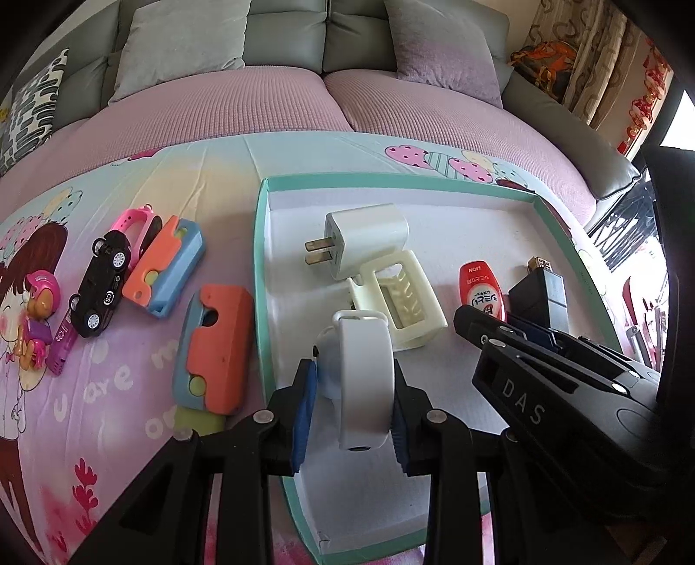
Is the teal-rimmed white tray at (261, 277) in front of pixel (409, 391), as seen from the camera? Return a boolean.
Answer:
false
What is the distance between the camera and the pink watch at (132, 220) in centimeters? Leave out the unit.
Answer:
16.6
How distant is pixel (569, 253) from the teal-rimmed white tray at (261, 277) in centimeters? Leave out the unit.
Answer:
28.9
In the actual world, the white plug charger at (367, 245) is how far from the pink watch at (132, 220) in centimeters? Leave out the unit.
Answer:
19.8
